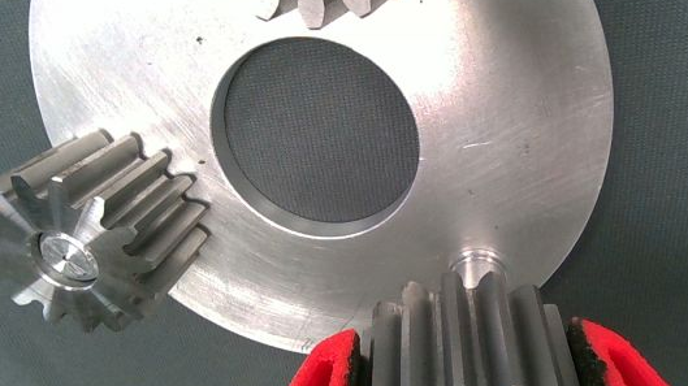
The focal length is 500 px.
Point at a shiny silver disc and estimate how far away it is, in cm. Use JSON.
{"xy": [489, 40], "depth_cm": 10.1}
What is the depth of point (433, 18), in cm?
10.0
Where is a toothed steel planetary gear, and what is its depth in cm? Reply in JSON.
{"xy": [99, 230], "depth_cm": 9.8}
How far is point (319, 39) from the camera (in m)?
0.108
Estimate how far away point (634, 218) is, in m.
0.125
